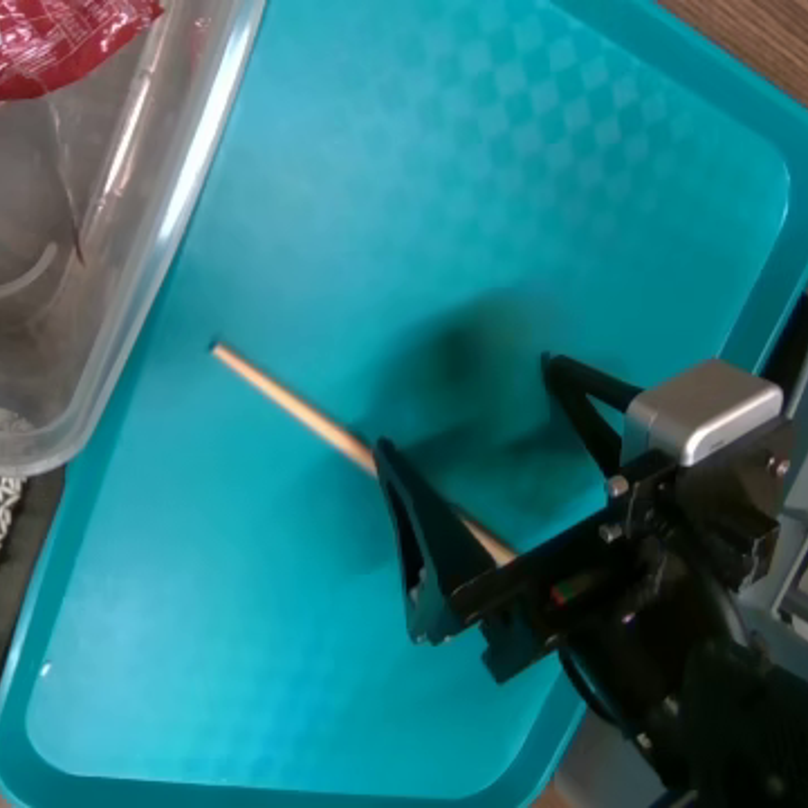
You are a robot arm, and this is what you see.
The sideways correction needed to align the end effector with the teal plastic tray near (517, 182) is 3.0 inches right.
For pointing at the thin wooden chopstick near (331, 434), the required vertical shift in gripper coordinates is down.
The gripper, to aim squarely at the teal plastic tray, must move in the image up.
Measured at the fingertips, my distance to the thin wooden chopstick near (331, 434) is 8.7 inches.
